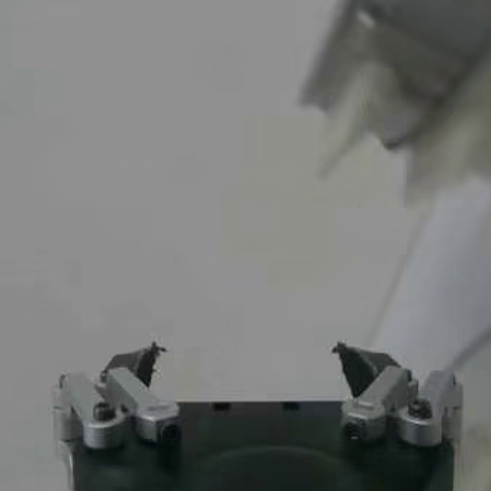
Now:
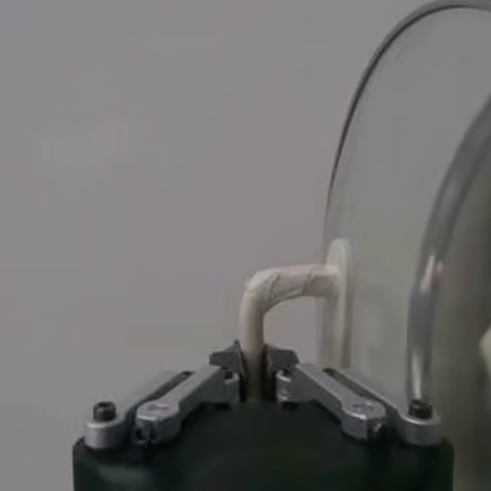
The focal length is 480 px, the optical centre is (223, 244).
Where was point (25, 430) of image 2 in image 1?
[10, 94]
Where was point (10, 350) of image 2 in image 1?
[16, 22]
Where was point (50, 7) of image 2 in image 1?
out of view
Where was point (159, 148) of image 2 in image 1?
out of view
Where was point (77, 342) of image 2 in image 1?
[74, 32]
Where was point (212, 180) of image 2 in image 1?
out of view
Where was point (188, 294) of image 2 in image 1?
[178, 20]
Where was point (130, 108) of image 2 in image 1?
out of view
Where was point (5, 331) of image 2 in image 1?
[15, 4]
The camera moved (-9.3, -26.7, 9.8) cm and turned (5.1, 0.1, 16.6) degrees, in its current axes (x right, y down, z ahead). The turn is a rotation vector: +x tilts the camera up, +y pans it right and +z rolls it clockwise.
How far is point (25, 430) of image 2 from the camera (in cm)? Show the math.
Same point in image 1: (10, 94)
Lens distortion: small
Without the rotation = (10, 94) rotated by (-5.1, -0.1, -16.6) degrees = (-15, 204)
Disparity in y = 204 − 430 = -226 px
Pixels from centre = 204 − 244 = -40 px
Depth = (focal length × move down − pixels from centre × move ahead) ÷ disparity = (480 × (-26.7) − (-40) × 9.8) ÷ (-226) = (-12816 − (-392)) ÷ (-226) = -12424 ÷ (-226) = 55.0 cm
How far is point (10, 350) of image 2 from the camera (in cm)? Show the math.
Same point in image 1: (16, 22)
Lens distortion: small
Without the rotation = (16, 22) rotated by (-5.1, -0.1, -16.6) degrees = (-26, 137)
Disparity in y = 137 − 350 = -213 px
Pixels from centre = 137 − 244 = -107 px
Depth = (focal length × move down − pixels from centre × move ahead) ÷ disparity = (480 × (-26.7) − (-107) × 9.8) ÷ (-213) = (-12816 − (-1048.6)) ÷ (-213) = -11767.4 ÷ (-213) = 55.2 cm
